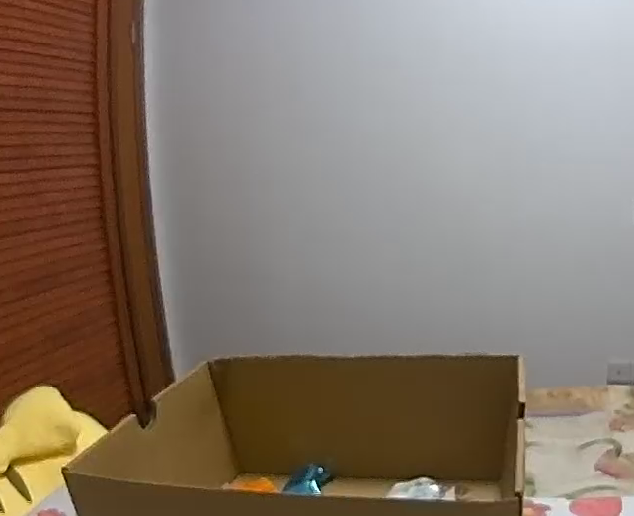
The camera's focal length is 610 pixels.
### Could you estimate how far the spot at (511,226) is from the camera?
6.8 ft from the camera.

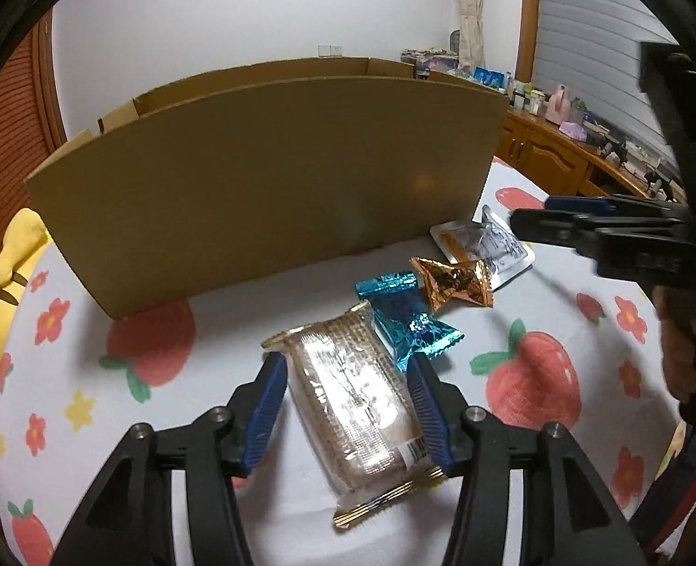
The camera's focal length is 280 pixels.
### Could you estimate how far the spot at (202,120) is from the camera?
0.3 ft from the camera.

